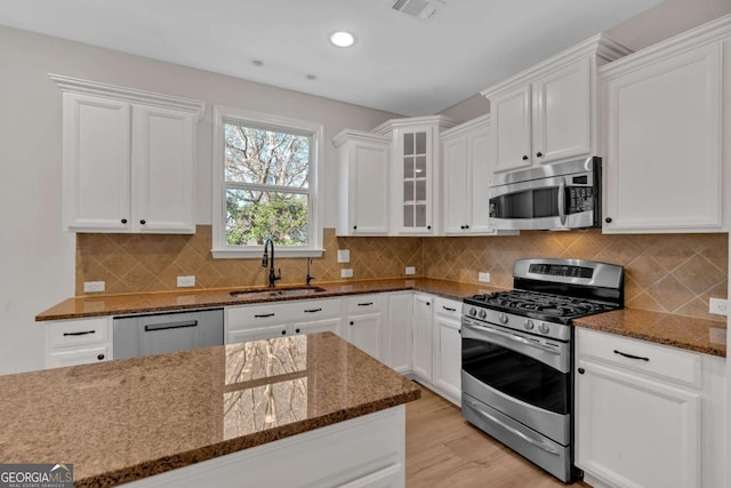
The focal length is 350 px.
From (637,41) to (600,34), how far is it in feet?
1.46

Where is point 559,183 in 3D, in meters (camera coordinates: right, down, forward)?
(1.27, -0.40, 2.28)

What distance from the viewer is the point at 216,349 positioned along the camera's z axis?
1.43m

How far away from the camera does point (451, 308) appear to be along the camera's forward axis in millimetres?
2842

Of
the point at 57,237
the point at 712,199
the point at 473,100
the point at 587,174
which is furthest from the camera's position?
the point at 473,100

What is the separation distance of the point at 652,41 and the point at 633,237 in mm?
1242

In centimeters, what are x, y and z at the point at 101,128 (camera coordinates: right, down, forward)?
(-182, -79, 240)

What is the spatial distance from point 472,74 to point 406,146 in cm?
86

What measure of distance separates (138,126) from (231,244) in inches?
45.8

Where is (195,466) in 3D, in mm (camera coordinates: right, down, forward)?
(-382, 502, 784)

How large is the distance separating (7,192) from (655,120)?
13.5 ft

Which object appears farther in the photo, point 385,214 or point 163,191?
point 385,214

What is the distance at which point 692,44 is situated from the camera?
178 cm

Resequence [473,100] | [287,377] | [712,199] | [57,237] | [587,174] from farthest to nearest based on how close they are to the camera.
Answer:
[473,100]
[57,237]
[587,174]
[712,199]
[287,377]

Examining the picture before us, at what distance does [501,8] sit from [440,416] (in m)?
2.90

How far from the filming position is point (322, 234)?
140 inches

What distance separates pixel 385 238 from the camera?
12.8ft

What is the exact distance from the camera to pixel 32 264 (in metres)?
2.48

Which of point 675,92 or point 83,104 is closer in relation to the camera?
point 675,92

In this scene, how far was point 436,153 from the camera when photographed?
340 centimetres

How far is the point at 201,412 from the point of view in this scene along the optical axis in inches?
35.6

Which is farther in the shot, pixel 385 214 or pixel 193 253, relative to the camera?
pixel 385 214

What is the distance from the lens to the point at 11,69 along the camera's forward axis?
2447mm
